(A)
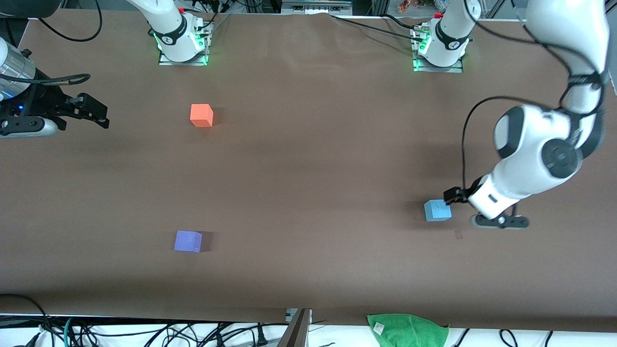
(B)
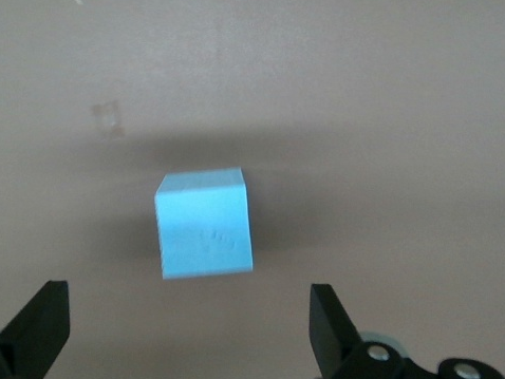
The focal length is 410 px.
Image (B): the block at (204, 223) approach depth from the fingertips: 12 centimetres
